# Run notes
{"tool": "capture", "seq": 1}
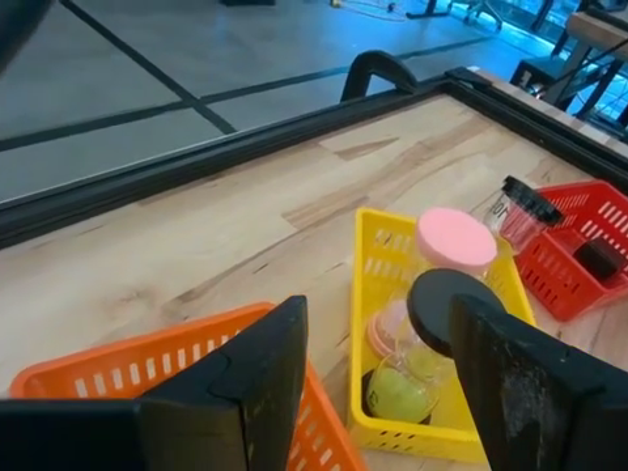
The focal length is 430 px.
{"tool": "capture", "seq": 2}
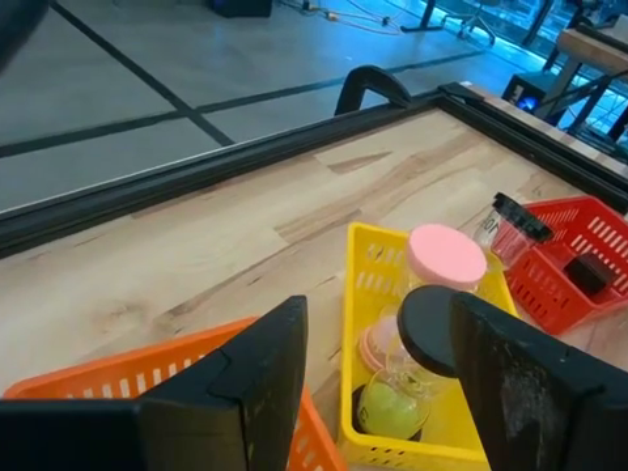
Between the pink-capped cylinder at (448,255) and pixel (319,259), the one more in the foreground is the pink-capped cylinder at (448,255).
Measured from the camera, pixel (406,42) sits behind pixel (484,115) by 333.3 cm.
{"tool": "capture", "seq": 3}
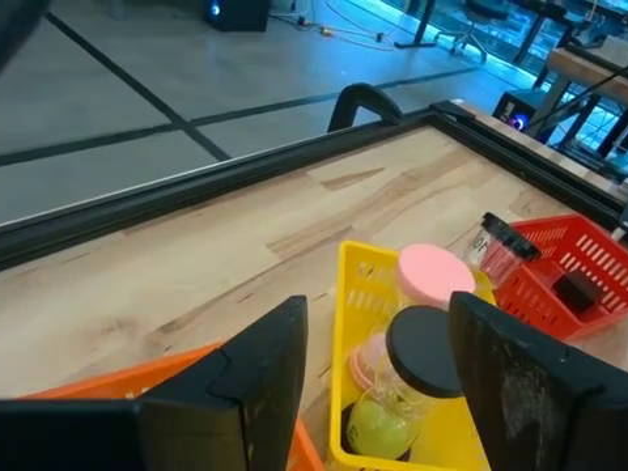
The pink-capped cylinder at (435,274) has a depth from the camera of 22.3 cm.
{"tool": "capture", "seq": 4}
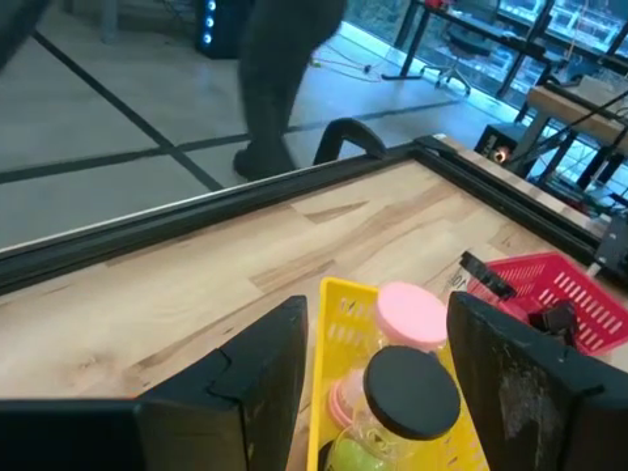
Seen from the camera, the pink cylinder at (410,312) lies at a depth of 23.0 cm.
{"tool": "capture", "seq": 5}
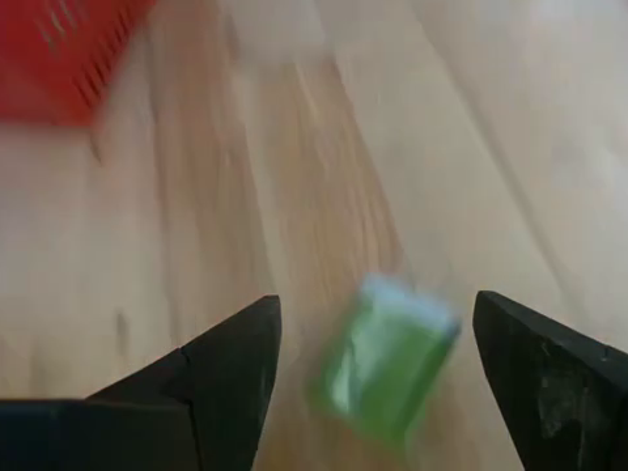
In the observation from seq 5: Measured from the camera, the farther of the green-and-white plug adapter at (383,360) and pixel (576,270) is pixel (576,270).
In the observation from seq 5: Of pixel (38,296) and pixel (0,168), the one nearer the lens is pixel (38,296).
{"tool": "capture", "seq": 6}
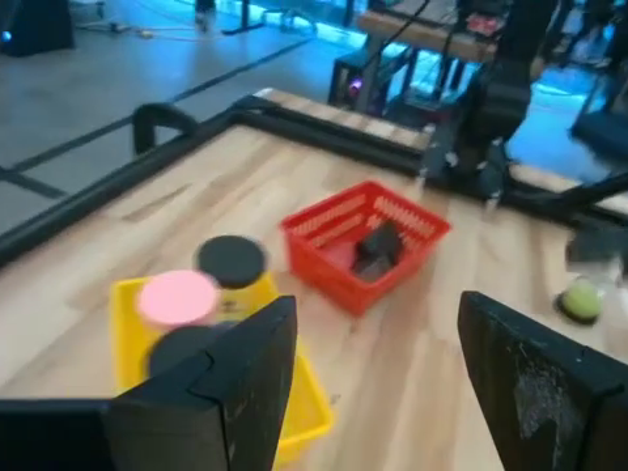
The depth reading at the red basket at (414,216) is 46.5 cm.
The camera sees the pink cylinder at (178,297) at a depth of 25.0 cm.
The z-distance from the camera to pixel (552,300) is 45.1 cm.
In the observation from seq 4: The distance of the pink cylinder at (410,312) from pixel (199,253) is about 21.2 cm.
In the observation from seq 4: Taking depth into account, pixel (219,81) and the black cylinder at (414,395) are 325.8 cm apart.
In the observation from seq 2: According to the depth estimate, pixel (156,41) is 273.7 cm from the camera.
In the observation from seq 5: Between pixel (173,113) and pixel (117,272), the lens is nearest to pixel (117,272).
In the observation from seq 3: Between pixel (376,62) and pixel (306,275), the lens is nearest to pixel (306,275).
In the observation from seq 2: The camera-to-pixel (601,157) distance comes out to 64.8 cm.
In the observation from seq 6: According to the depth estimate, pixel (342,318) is 39.0 cm from the camera.
